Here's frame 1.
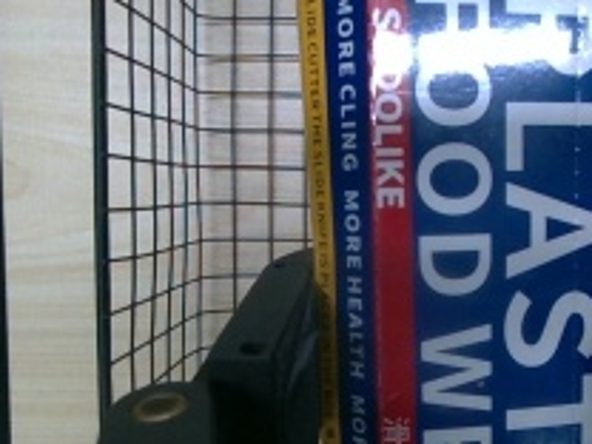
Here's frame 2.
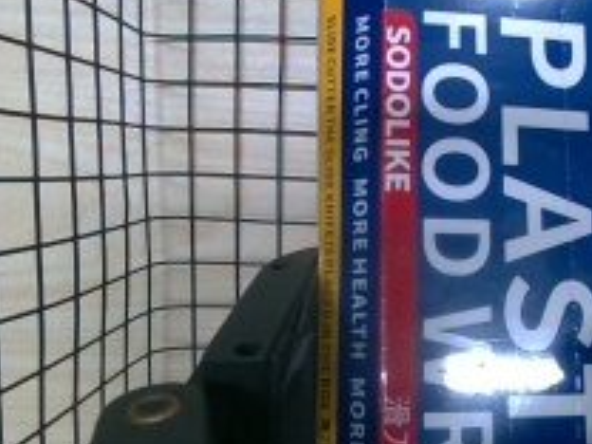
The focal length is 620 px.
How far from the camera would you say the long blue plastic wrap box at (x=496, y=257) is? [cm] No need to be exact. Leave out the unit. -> 8
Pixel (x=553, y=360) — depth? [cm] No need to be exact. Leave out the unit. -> 8
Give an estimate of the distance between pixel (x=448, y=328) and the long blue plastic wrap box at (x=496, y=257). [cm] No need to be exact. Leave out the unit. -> 1
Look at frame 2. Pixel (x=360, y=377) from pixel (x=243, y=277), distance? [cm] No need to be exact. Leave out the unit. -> 11
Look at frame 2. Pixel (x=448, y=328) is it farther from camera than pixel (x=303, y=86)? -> no
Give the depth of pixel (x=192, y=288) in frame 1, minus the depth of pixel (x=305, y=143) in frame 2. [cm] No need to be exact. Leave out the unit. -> 5
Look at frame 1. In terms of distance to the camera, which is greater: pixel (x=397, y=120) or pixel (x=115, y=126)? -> pixel (x=115, y=126)
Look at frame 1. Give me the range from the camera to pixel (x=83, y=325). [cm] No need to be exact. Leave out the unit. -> 24
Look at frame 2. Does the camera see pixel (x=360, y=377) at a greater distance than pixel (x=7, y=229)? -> no
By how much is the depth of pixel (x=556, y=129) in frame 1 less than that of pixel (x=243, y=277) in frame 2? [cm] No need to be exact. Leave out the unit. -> 11
